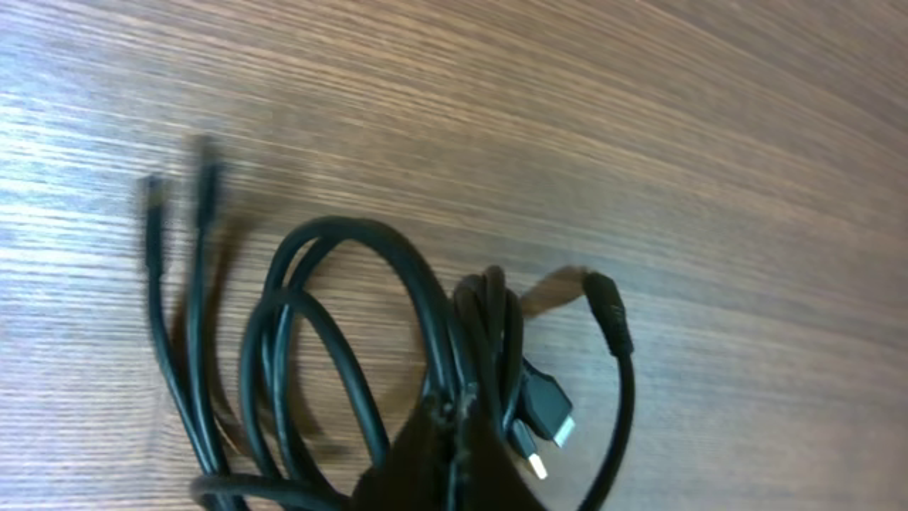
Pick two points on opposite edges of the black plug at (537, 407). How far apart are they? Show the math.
Real size ≈ 2.1 cm
Endpoints: (524, 419), (559, 388)
Apparent size = √((559 - 524)² + (419 - 388)²) = 47 px
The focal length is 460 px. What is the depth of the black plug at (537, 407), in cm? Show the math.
Distance from the camera = focal length · real size / apparent size = 460 · 2.1 / 47 = 20.6 cm
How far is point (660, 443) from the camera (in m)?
0.23
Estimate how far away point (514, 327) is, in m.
0.17
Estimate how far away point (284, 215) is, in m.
0.17
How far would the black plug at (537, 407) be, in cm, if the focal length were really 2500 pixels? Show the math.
Distance from the camera = focal length · real size / apparent size = 2500 · 2.1 / 47 = 111.7 cm
